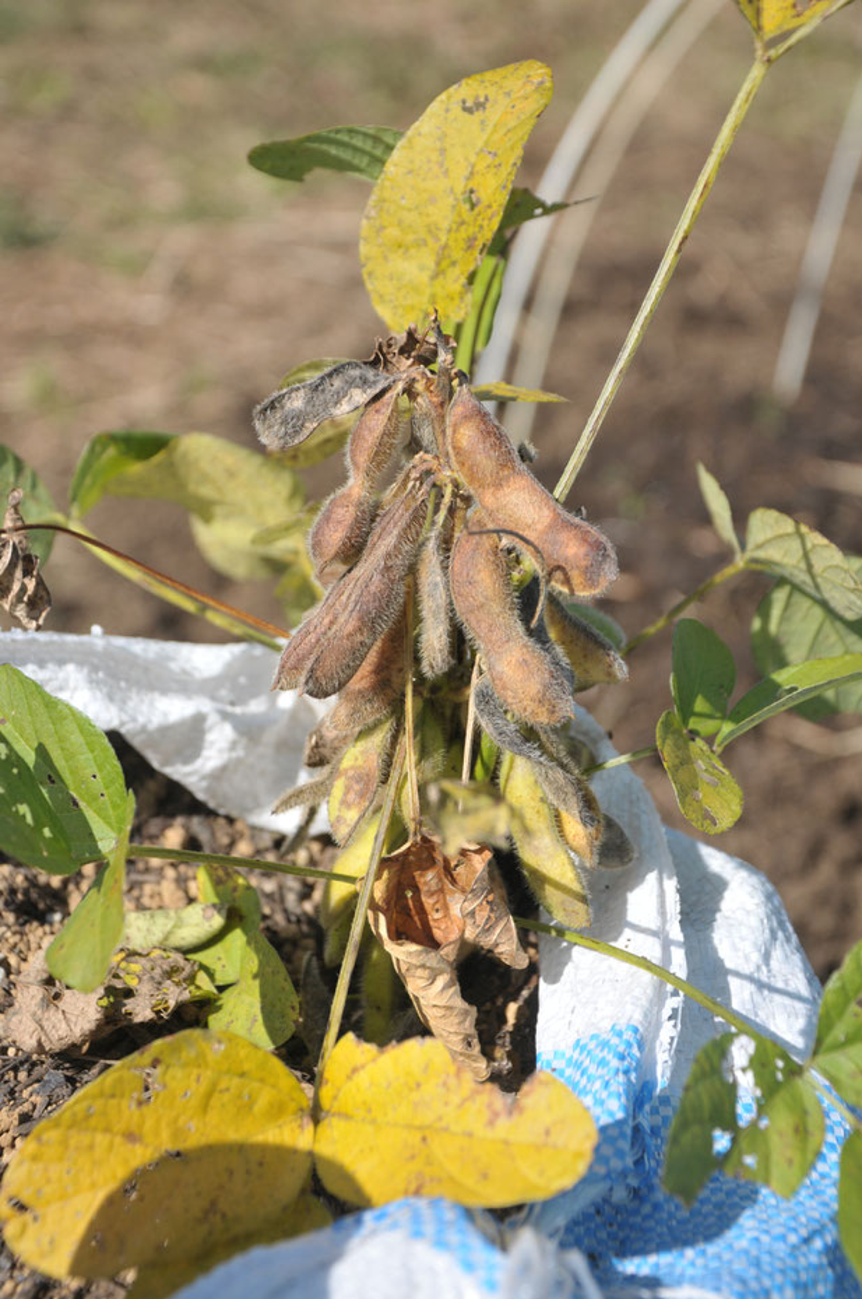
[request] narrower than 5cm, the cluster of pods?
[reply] No
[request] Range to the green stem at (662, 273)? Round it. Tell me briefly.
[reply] 38cm or so.
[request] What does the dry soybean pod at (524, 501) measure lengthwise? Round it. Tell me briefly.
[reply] 5cm.
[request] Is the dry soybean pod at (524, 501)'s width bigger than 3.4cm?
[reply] No
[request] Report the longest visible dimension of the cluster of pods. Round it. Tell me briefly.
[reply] 14cm end to end.
